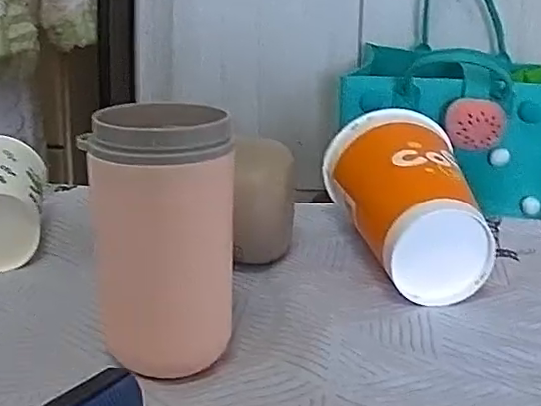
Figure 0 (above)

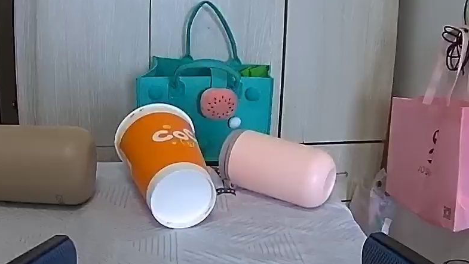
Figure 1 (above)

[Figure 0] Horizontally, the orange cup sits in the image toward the right.
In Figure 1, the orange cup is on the left.
